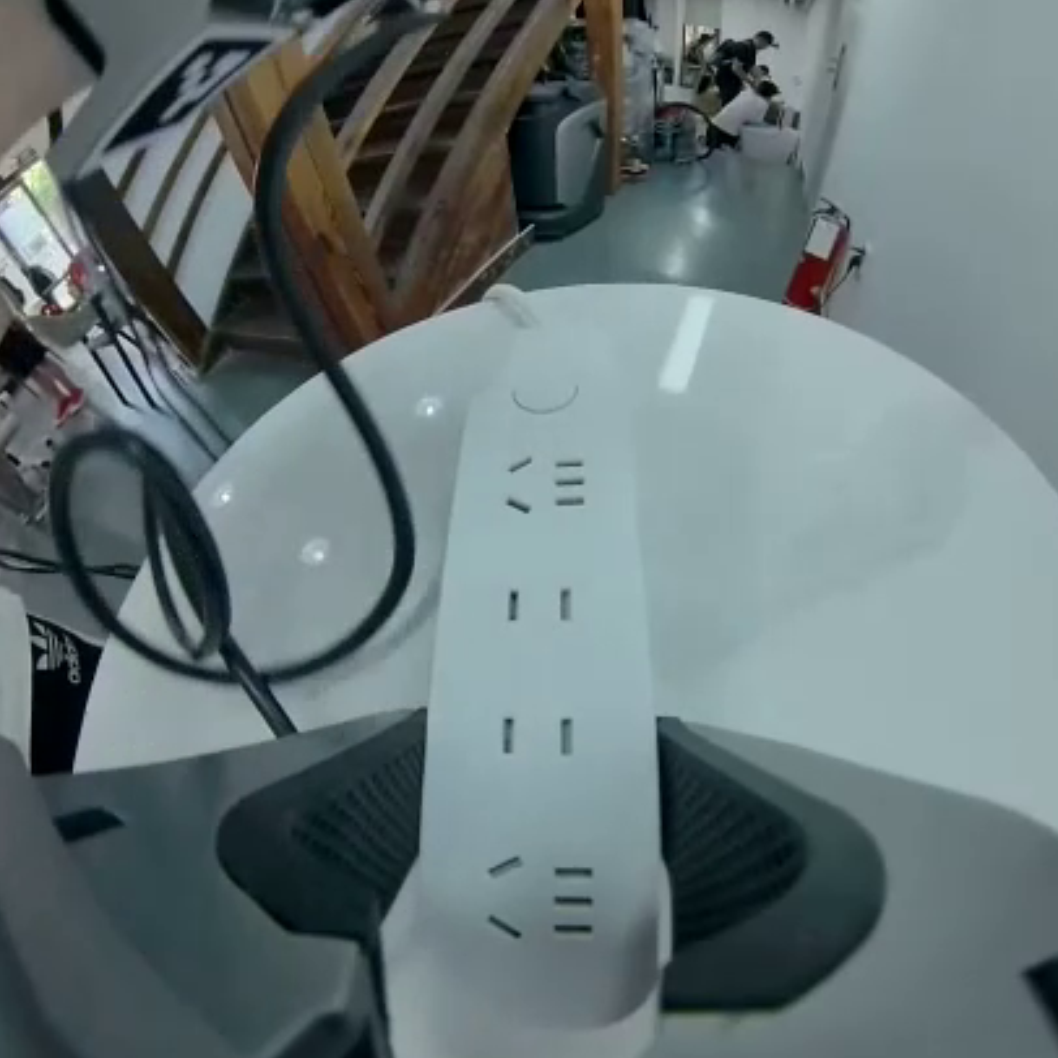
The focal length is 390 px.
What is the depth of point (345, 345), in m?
0.99
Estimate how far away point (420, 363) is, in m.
0.19
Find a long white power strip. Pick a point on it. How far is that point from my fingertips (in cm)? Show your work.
Where the fingertips would meet: pixel (531, 716), depth ≈ 10.7 cm
Long white power strip: pixel (538, 874), depth ≈ 6.7 cm
Ahead = object depth - fingertip depth = 6.7 - 10.7 = -4.0 cm
Right of the fingertips ≈ 0.3 cm
Down from the fingertips ≈ 1.9 cm
Distance = √(ahead² + right² + down²) = √((-4.0)² + 0.3² + 1.9²) = 4.4 cm
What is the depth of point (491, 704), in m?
0.09
